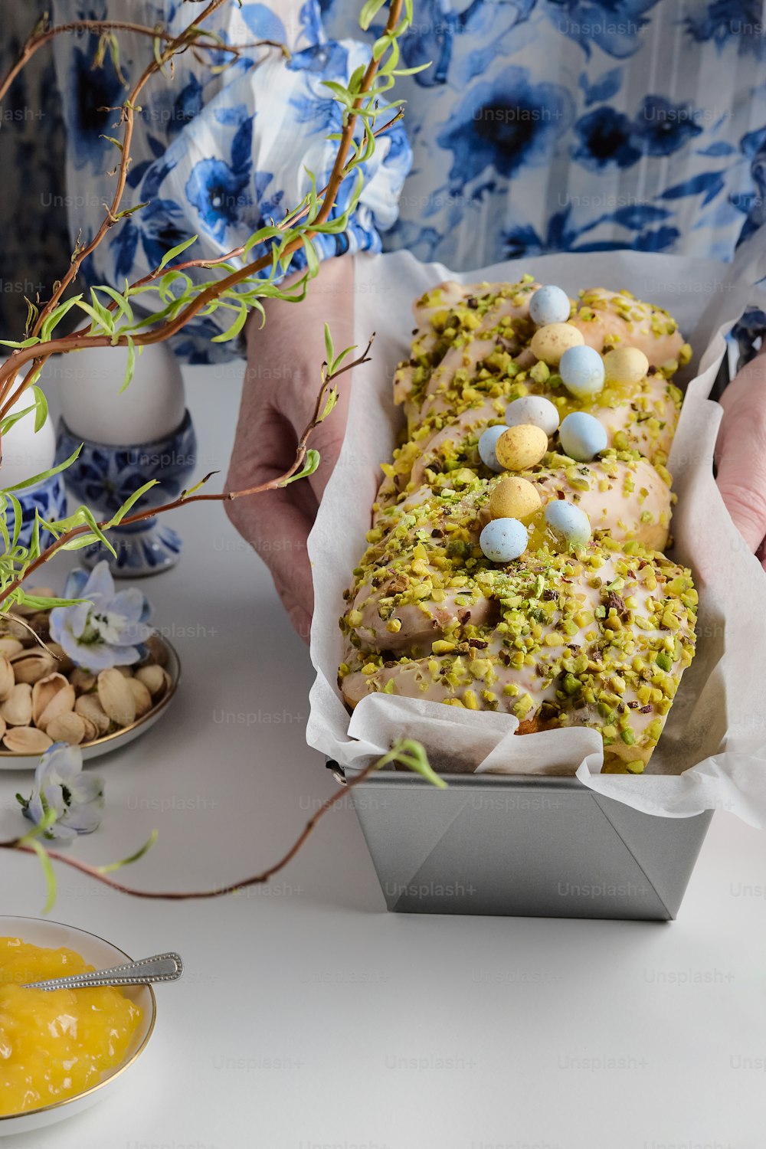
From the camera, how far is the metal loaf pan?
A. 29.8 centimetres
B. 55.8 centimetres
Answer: B. 55.8 centimetres
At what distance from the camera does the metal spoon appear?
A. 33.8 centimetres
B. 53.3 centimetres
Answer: B. 53.3 centimetres
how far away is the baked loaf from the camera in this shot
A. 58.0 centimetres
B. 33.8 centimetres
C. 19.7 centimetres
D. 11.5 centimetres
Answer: A. 58.0 centimetres
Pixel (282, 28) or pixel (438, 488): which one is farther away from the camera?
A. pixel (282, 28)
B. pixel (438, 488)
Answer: A. pixel (282, 28)
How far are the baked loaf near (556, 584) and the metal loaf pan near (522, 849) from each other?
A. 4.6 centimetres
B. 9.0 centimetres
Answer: B. 9.0 centimetres
